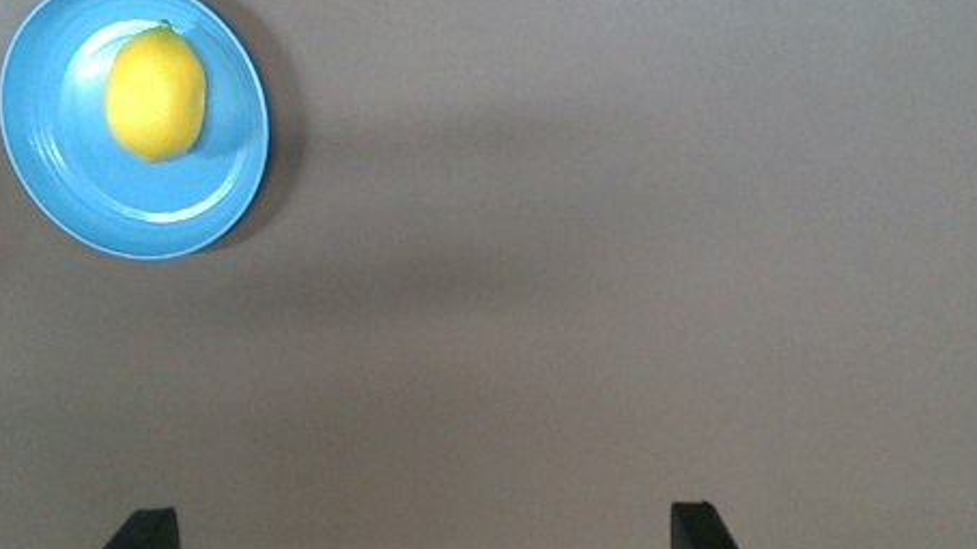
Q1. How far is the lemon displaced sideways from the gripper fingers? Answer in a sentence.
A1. Relative to the jaws, the side-to-side position of the lemon is 19.3 cm to the left.

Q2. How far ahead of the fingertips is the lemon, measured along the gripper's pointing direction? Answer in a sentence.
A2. Along where the gripper points, the separation between its tips and the lemon is 37.8 cm.

